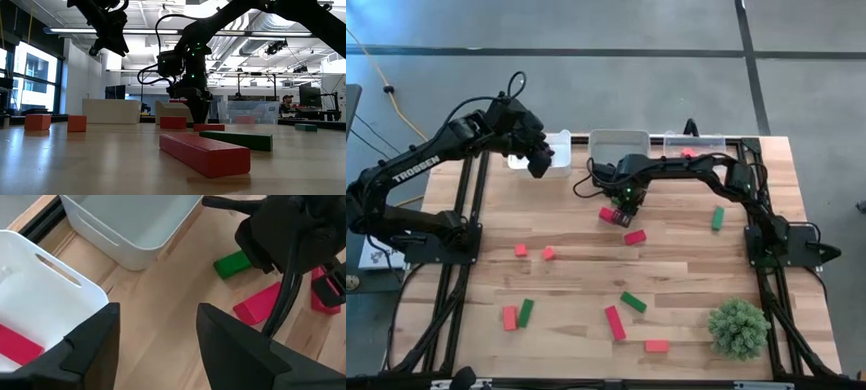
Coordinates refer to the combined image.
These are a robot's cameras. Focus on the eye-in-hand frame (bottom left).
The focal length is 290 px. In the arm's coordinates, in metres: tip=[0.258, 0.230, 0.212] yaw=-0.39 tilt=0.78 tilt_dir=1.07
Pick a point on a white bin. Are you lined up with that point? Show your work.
White bin: at (29, 297)
Where the gripper would land if lowered vertically: (124, 370)
Error right in the picture ≈ -0.109 m
Error up in the picture ≈ 0.076 m
Picture right, in the arm's axes = (cos(yaw), sin(yaw)) = (cos(-0.39), sin(-0.39)) = (0.925, -0.380)
Picture up, in the arm's axes = (-sin(yaw), cos(yaw)) = (0.380, 0.925)
Move = error right * picture right + error up * picture up = -0.109 * (0.925, -0.380) + 0.076 * (0.380, 0.925) = (-0.072, 0.112) m
New position = tip + move = (0.258, 0.230) + (-0.072, 0.112) = (0.186, 0.342) m
Length of the move = sqrt((-0.072)^2 + 0.112^2) = 0.133 m
Lined up (within 0.02 m)? 0.133 >= 0.02, so no
